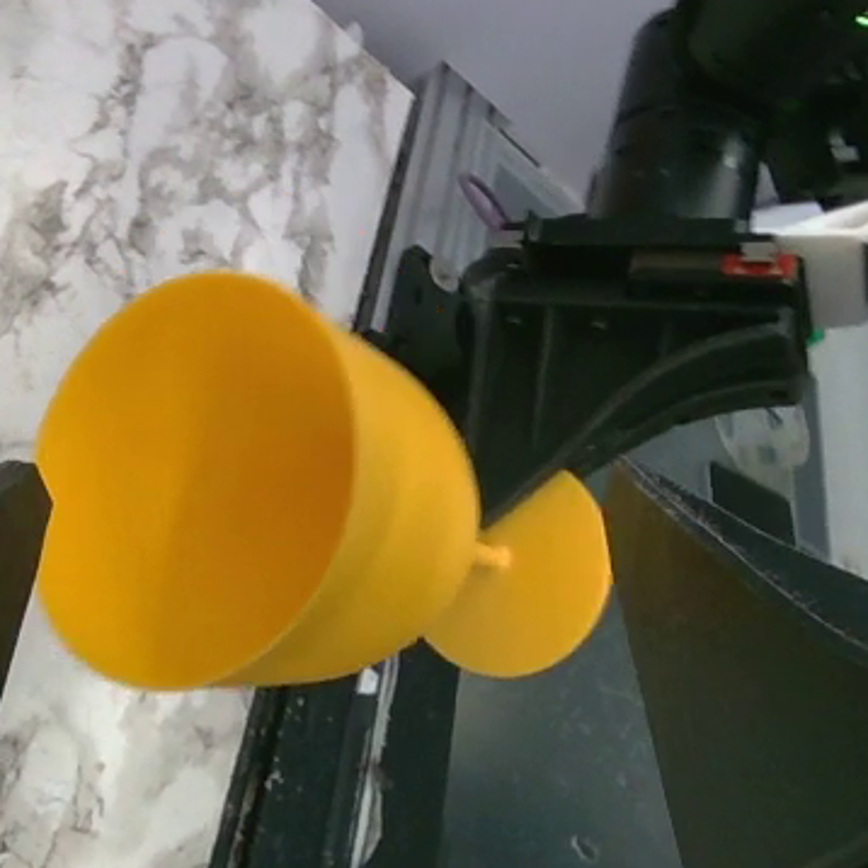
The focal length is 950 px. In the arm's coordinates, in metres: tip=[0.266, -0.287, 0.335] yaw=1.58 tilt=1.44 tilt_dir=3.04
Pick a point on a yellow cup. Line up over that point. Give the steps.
Yellow cup: pixel (265, 490)
Where the gripper would land: (127, 579)
Gap right in the picture ~ 0.025 m
Gap up in the picture ~ 0.023 m
Picture right, in the arm's axes = (cos(yaw), sin(yaw)) = (cos(1.58), sin(1.58)) = (-0.009, 1.000)
Picture up, in the arm's axes = (-sin(yaw), cos(yaw)) = (-1.000, -0.009)
Move = gap right * picture right + gap up * picture up = 0.025 * (-0.009, 1.000) + 0.023 * (-1.000, -0.009) = (-0.023, 0.025) m
New position = tip + move = (0.266, -0.287) + (-0.023, 0.025) = (0.243, -0.262) m
Length of the move = sqrt((-0.023)**2 + 0.025**2) = 0.034 m
Lined up before moving (within 0.02 m)? 0.034 >= 0.02, so no
